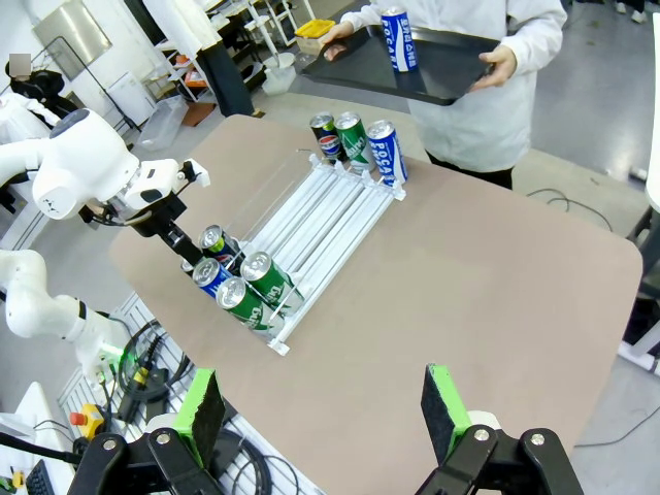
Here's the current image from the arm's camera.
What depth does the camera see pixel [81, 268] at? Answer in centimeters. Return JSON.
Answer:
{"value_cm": 266.4}
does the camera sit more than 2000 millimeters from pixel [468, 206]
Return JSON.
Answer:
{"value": false}
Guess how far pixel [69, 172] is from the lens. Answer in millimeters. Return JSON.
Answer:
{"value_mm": 420}
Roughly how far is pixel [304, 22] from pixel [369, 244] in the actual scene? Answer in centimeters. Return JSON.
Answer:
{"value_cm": 386.9}
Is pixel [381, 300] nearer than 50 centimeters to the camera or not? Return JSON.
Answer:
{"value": false}
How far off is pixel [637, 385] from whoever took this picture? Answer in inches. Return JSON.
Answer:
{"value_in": 40.9}
